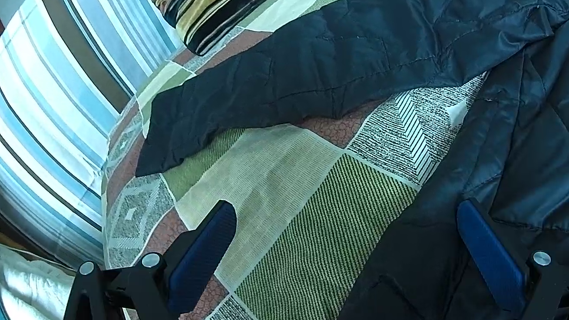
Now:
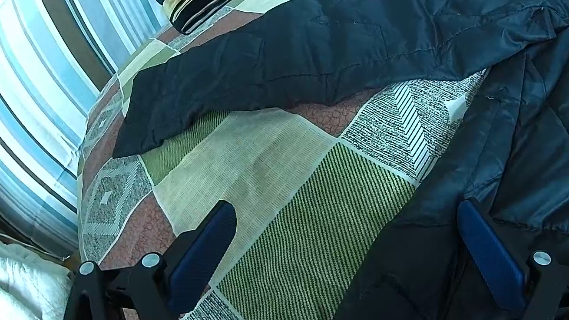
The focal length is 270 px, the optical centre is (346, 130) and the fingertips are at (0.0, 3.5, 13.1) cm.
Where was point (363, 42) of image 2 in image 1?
[366, 55]
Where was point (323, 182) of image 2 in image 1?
[331, 191]
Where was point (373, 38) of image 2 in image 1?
[376, 50]
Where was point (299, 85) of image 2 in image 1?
[307, 100]
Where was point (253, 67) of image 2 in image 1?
[265, 85]
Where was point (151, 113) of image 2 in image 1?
[170, 134]
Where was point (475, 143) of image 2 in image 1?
[473, 145]
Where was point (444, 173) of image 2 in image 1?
[443, 175]
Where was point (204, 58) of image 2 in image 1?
[218, 79]
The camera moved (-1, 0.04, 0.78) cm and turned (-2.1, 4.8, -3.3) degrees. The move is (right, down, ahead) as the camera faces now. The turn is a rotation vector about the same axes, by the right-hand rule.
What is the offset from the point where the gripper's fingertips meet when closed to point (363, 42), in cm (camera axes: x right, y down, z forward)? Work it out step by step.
Match in image 1: (366, 55)
Lens distortion: small
Without the rotation = (366, 55) rotated by (2.1, -4.8, 3.3) degrees = (348, 45)
Parallax in x = 348 − 363 = -15 px
Pixels from centre = 348 − 346 = 2 px
Depth = (focal length × move right − pixels from centre × move ahead) / parallax = (270 × (-1) − 2 × 0.78) / (-15) = (-270 − 1.56) / (-15) = -271.56 / (-15) = 18.1 cm
Right of the camera ≈ 1.2 cm
Down from the camera ≈ -6.1 cm
From the fingertips = (right, down, depth) − fingertips = (1.2, -6.1, 18.1) − (0.0, 3.5, 13.1) = (1.2, -9.6, 5.0) cm
Would the fingertips close on that exact spot? no
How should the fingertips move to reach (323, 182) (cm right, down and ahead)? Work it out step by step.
Match in image 1: (331, 191)
Lens distortion: small
Without the rotation = (331, 191) rotated by (2.1, -4.8, 3.3) degrees = (305, 180)
Parallax in x = 305 − 323 = -18 px
Pixels from centre = 305 − 346 = -41 px
Depth = (focal length × move right − pixels from centre × move ahead) / parallax = (270 × (-1) − (-41) × 0.78) / (-18) = (-270 − (-31.98)) / (-18) = -238.02 / (-18) = 13.2 cm
Right of the camera = (x − centre x) × depth / focal length = (323 − 346) × 13.2 / 270 = -1.1 cm
Down from the camera = (y − centre y) × depth / focal length = (182 − 130) × 13.2 / 270 = 2.5 cm
From the fingertips = (right, down, depth) − fingertips = (-1.1, 2.5, 13.2) − (0.0, 3.5, 13.1) = (-1.1, -1.0, 0.1) cm
Would the fingertips close on that exact spot? yes
